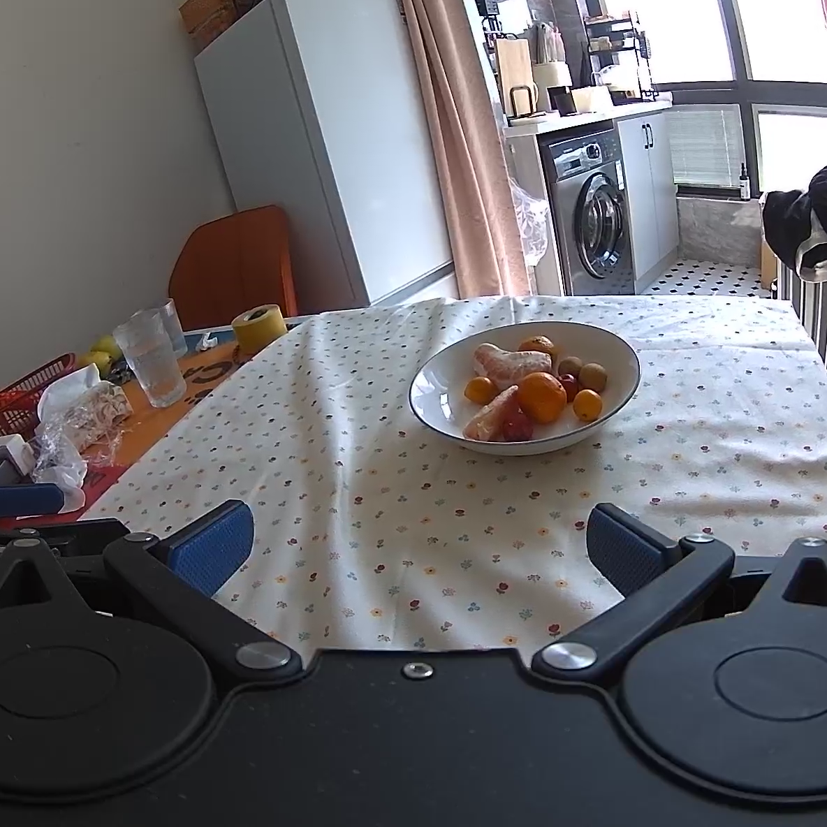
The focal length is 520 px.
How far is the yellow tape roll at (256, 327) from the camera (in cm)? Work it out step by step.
Physical size: about 7.9 cm
Edges: (236, 339), (282, 317)
Size in the image = sqrt((282 - 236)^2 + (339 - 317)^2) = 51 px
Depth = focal length * physical size / size in the image = 520 * 7.9 / 51 = 80.5 cm
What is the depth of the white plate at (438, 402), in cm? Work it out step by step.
Physical size: about 20.0 cm
Edges: (409, 398), (639, 380)
Size in the image = sqrt((639 - 409)^2 + (398 - 380)^2) = 231 px
Depth = focal length * physical size / size in the image = 520 * 20.0 / 231 = 45.0 cm
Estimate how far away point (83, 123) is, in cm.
112.8
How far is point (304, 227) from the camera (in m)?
1.317
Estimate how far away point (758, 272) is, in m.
2.298
